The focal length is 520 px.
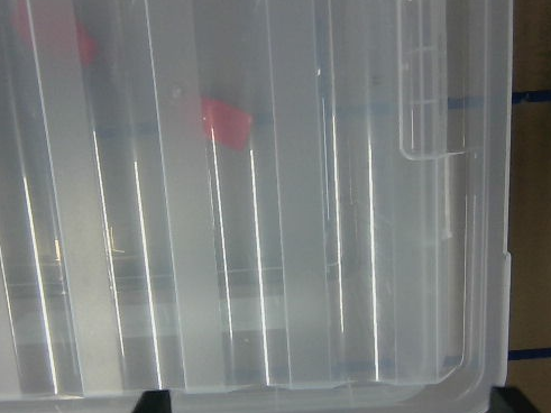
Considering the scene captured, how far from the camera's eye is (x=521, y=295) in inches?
18.64

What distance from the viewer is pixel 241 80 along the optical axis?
0.394 metres

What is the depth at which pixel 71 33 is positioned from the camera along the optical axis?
39.3 cm

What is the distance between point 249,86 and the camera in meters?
0.394

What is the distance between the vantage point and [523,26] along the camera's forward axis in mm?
430

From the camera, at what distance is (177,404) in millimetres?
384

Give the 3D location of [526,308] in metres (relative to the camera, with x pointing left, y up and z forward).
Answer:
(-0.234, -0.095, 0.475)

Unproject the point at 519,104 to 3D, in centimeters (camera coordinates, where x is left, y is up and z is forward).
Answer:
(-21.1, 8.8, 44.2)

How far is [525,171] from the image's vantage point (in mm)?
452

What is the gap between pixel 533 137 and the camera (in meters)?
0.446

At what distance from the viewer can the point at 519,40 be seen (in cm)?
43.3
